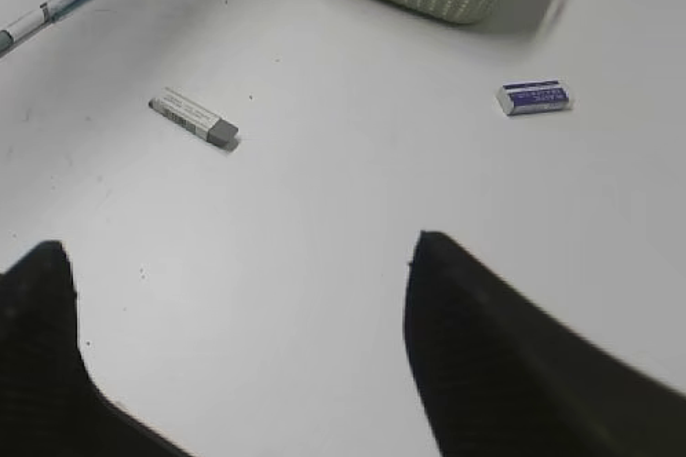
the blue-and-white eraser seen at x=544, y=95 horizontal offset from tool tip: 21.1 cm right
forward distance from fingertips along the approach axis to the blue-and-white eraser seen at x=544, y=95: 33.4 cm
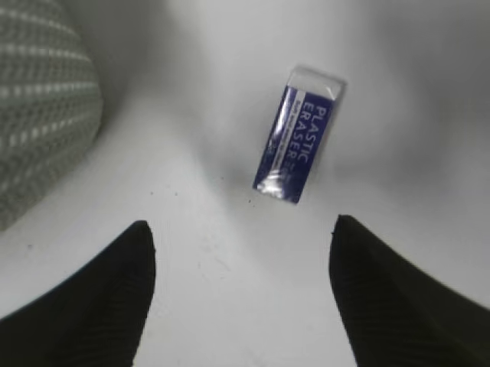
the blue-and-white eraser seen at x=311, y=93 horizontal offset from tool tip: 2.5 cm right
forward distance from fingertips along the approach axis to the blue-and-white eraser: 3.1 cm
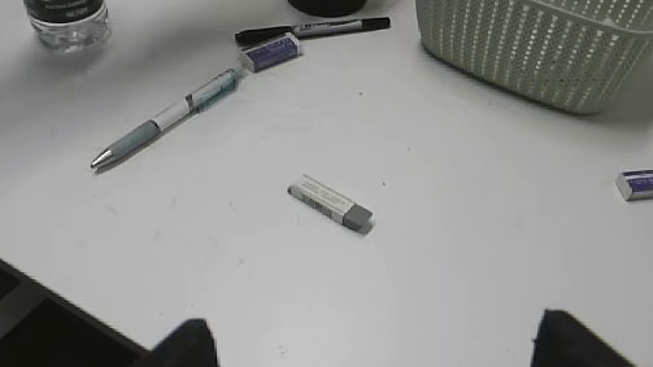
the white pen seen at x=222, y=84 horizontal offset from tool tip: 11.1 cm left
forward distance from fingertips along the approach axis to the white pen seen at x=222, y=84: 39.1 cm
